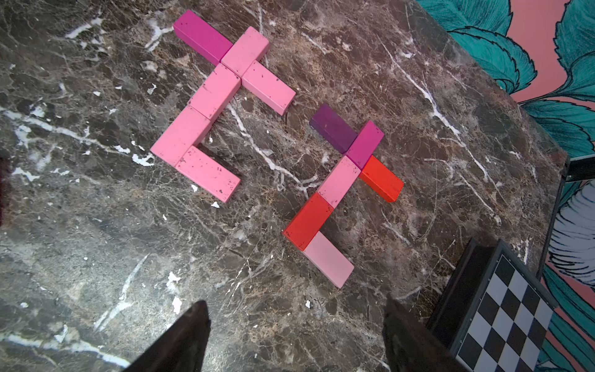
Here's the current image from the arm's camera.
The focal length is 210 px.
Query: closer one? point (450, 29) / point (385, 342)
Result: point (385, 342)
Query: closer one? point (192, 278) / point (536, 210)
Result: point (192, 278)
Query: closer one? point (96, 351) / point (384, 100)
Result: point (96, 351)
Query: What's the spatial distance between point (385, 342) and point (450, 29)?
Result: 52.3 centimeters
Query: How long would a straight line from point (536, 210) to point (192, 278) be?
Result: 55.1 centimeters
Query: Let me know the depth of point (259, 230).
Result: 24.1 centimeters
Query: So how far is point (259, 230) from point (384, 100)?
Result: 25.2 centimeters
